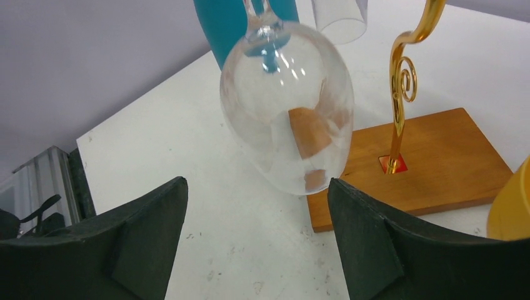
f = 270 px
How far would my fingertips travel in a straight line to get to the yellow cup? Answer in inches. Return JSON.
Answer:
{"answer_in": 5.5}
